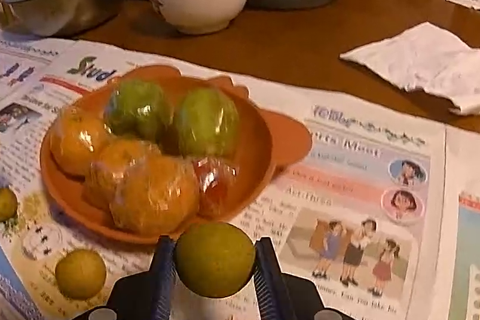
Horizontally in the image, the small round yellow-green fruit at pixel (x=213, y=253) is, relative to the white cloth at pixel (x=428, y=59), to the left.
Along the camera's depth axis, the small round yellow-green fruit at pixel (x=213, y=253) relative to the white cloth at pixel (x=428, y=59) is closer.
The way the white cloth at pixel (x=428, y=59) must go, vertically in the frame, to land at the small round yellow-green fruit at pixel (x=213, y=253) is down.
